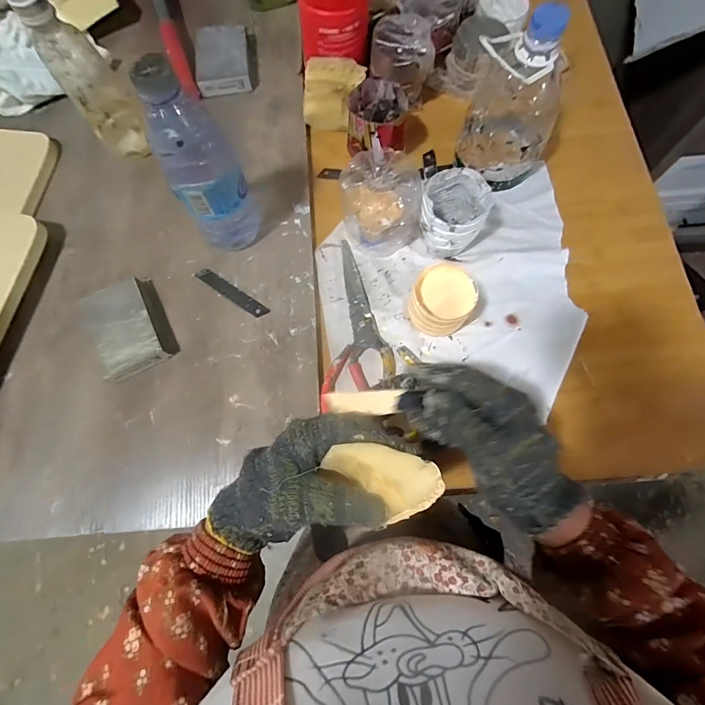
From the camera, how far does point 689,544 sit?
113.7 cm

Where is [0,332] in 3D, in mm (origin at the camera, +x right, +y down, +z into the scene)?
(-376, -22, 400)

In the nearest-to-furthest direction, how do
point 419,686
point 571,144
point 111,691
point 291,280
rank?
point 419,686 → point 111,691 → point 291,280 → point 571,144

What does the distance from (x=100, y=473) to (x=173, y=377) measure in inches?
4.55

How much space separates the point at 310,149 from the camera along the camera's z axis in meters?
0.487

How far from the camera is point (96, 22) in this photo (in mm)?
512

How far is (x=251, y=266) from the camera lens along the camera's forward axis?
1.433 ft

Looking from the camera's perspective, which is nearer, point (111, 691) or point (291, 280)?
point (111, 691)

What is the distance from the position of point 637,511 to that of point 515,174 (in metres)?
1.137

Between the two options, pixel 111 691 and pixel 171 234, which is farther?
pixel 171 234

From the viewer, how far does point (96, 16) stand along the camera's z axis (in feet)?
1.661

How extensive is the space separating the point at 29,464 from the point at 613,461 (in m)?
0.593

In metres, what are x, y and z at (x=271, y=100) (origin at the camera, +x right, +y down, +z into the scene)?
(-0.108, -0.337, 0.500)

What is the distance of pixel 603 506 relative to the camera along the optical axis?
1.103 m

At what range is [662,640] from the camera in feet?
0.763

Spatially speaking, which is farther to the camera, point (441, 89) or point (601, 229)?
point (441, 89)

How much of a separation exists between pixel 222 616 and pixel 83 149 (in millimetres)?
568

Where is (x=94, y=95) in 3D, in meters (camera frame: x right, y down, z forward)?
(-0.277, -0.277, 0.402)

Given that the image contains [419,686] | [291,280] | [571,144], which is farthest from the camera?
[571,144]

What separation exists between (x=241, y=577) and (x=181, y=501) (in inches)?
5.04

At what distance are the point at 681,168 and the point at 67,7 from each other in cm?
139.2

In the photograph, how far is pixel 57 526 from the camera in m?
0.357

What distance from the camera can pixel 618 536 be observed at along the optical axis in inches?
10.35
